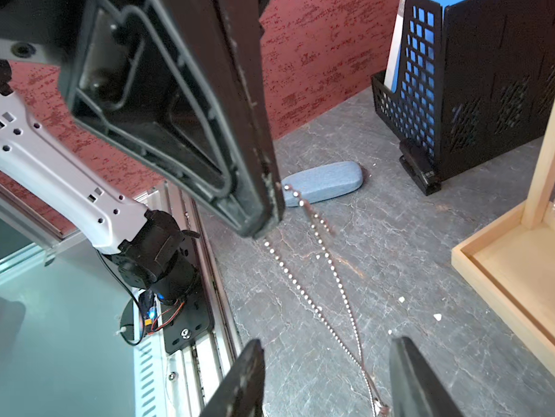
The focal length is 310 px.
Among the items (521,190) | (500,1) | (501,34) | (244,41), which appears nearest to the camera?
(244,41)

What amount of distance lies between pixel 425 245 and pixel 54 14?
0.46m

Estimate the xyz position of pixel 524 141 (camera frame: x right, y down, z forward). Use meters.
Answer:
(0.431, -0.108, 0.471)

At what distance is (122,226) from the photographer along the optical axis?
0.42 metres

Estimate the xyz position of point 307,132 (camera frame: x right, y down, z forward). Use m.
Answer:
(0.075, -0.170, 0.721)

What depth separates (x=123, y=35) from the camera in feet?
0.33

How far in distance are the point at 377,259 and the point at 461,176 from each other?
209 mm

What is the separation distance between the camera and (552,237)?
0.37 meters

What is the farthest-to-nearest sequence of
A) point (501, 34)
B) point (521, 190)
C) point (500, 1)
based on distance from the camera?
point (521, 190), point (501, 34), point (500, 1)

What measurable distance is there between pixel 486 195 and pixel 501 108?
129 mm

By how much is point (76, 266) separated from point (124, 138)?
2.223ft

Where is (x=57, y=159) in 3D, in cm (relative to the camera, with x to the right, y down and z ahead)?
(-23.5, -5.2, 37.5)

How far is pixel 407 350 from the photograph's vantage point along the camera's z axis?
0.276 feet

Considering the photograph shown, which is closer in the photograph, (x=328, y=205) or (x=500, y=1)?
(x=500, y=1)

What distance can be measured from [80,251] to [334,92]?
0.67 meters

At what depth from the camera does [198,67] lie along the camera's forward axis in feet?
0.28

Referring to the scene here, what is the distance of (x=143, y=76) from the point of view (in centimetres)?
10.6

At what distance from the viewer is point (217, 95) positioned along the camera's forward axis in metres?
0.09

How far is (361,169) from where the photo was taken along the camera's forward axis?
0.58m

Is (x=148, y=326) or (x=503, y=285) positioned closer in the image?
(x=503, y=285)

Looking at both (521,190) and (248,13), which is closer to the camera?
(248,13)

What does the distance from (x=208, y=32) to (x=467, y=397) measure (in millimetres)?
399

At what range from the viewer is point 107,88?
0.11m
